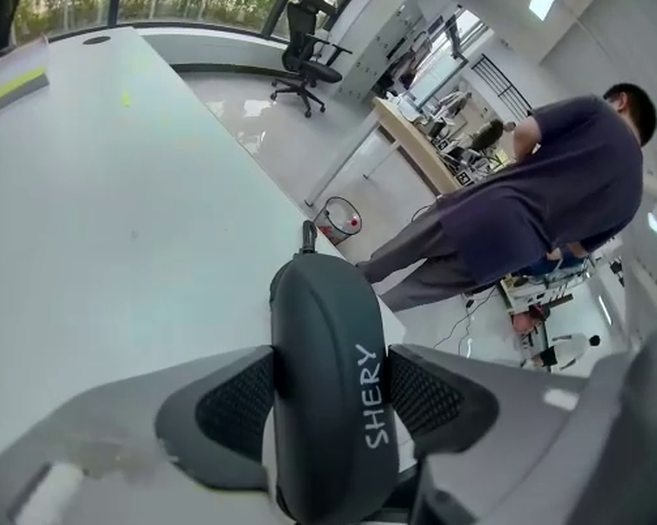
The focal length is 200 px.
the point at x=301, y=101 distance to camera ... 1804 millimetres
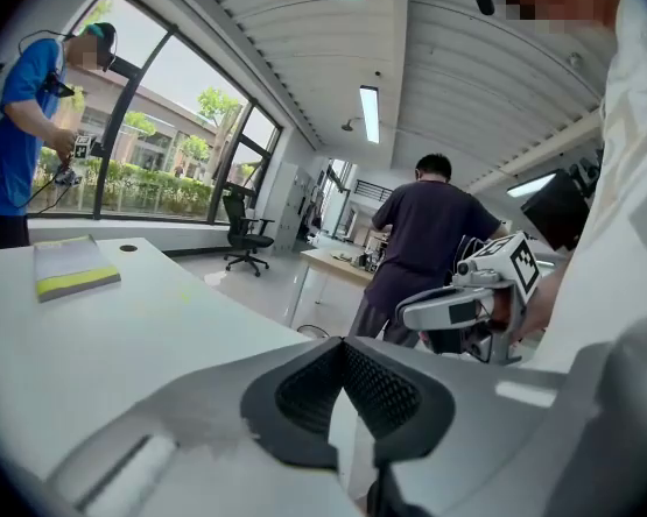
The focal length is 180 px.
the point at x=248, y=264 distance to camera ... 2555 millimetres
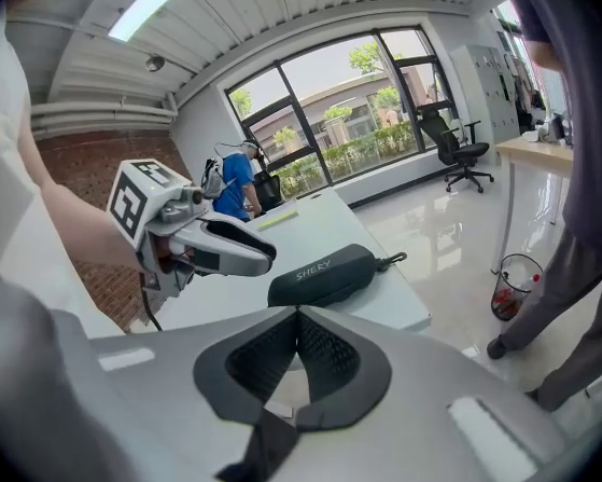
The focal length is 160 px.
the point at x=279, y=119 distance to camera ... 2180 millimetres
